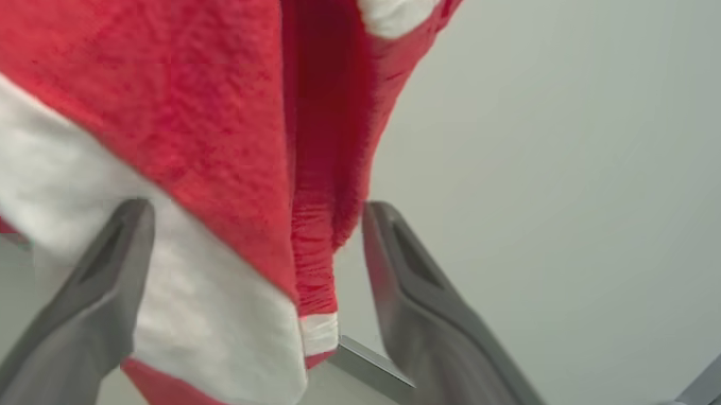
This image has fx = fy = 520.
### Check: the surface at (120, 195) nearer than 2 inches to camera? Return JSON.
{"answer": false}

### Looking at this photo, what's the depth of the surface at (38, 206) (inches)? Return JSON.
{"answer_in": 3.8}

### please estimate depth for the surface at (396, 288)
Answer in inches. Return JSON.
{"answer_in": 3.6}

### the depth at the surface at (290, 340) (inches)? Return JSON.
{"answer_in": 5.5}

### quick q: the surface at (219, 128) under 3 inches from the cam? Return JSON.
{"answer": false}

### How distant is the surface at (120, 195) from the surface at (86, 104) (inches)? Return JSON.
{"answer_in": 0.9}

